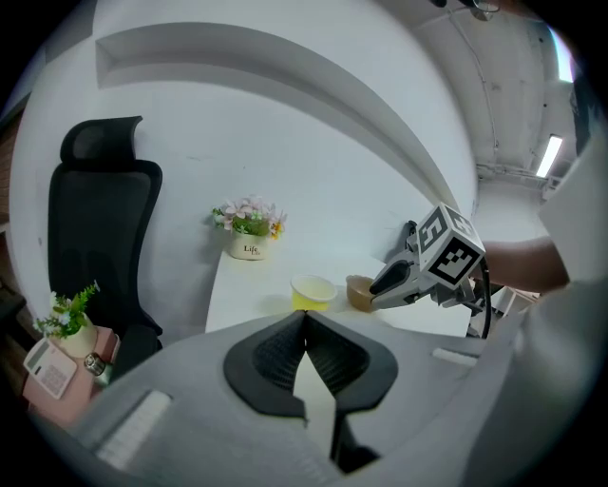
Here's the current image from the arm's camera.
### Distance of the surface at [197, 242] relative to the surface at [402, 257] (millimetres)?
~598 millimeters

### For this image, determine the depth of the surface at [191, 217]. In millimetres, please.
~409 millimeters

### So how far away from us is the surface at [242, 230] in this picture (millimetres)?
~393 millimeters

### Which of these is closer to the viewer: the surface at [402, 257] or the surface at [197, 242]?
the surface at [402, 257]

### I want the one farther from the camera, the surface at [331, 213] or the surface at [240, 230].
the surface at [331, 213]

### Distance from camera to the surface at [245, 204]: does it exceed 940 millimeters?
no

